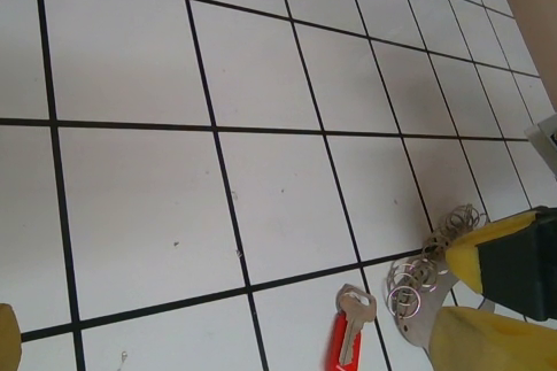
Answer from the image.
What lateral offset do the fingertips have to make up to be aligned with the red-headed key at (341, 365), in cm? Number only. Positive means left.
-7.2
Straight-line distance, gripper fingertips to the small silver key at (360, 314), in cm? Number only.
22.9
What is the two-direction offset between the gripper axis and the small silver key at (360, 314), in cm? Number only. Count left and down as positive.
[-9.0, 14.6]
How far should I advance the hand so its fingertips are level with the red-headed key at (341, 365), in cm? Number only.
12.1
